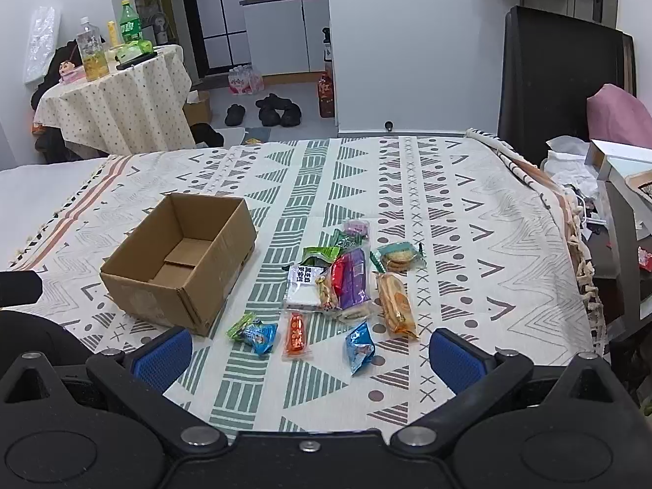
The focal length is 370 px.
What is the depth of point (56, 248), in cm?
70.3
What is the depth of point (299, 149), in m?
0.910
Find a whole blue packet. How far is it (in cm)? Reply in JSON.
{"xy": [360, 346], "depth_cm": 41.8}
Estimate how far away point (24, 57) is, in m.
1.378
